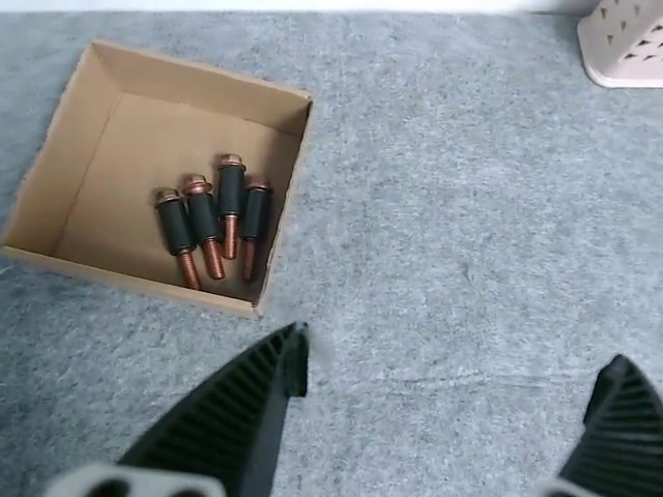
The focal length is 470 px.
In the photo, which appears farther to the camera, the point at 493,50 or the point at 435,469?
the point at 493,50

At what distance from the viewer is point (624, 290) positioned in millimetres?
346

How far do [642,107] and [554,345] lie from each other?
0.723 ft

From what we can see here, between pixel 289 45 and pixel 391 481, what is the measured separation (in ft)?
1.098

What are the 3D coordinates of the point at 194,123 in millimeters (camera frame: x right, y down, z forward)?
(-111, -94, 352)

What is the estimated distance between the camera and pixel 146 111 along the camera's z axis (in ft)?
1.144

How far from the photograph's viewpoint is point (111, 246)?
32.5 cm

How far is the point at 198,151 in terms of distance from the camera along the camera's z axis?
0.346 m

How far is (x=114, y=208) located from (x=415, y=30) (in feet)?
0.918

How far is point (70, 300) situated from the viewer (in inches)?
12.26

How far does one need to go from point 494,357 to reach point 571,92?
232mm

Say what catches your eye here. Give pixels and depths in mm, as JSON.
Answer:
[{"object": "box", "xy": [62, 155], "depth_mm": 316}]

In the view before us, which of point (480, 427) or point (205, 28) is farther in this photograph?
point (205, 28)

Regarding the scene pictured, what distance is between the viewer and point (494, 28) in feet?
1.320

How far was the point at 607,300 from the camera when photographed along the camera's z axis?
34.3 centimetres

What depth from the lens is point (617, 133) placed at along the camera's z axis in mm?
383

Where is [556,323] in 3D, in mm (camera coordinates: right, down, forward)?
(153, 54, 336)
